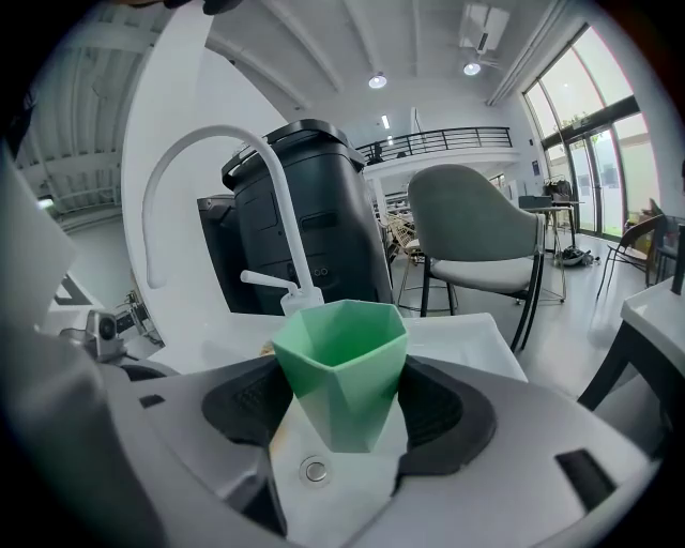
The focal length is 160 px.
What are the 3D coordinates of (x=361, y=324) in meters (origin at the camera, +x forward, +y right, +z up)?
(0.100, 0.011, -0.032)

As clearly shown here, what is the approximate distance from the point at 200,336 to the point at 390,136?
6554 mm

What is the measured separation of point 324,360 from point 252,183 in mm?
652

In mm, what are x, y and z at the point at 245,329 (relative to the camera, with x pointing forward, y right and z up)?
(350, -243, -135)

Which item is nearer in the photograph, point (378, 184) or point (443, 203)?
point (443, 203)

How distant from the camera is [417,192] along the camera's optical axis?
1.373 ft

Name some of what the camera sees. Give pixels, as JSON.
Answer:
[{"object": "cup", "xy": [343, 364]}, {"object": "drain", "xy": [314, 469]}]

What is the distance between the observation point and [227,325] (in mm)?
382

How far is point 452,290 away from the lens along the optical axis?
859 mm

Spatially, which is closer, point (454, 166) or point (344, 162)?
point (454, 166)

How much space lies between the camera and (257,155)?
0.464 m

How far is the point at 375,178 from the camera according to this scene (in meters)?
4.859

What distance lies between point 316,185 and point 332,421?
20.80 inches

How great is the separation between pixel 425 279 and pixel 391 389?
2.480 feet

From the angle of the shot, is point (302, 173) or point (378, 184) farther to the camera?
point (378, 184)

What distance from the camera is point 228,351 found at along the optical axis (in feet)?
0.952

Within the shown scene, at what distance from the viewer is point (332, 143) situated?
1.430ft

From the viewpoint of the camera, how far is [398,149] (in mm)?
4369
